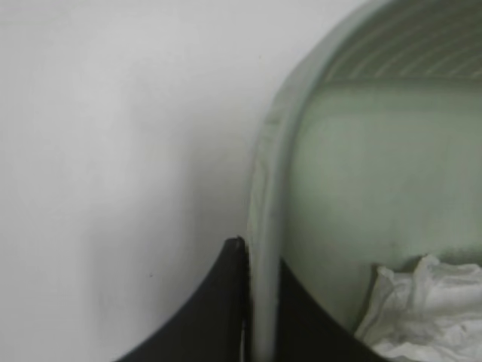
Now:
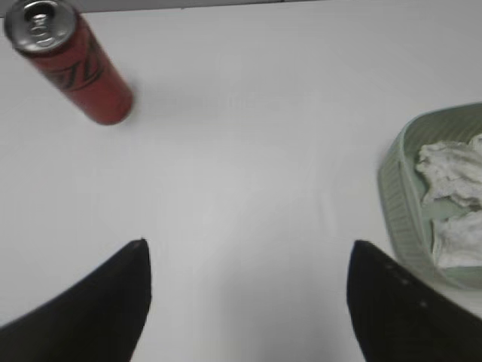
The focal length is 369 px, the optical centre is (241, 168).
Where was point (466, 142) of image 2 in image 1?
out of view
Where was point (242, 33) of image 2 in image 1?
out of view
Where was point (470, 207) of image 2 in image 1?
out of view
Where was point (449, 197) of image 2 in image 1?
out of view
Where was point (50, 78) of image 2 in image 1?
out of view
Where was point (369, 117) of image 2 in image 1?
out of view
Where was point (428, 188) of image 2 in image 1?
out of view
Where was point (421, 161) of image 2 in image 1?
out of view
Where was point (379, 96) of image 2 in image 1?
out of view
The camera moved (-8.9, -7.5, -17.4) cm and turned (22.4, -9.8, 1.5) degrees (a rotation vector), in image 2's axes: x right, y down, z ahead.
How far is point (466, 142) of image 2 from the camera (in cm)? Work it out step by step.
In image 1: out of view, so can't triangulate
Depth ≈ 37.6 cm
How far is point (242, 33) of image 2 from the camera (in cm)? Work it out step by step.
In image 1: out of view, so can't triangulate
Depth ≈ 41.9 cm
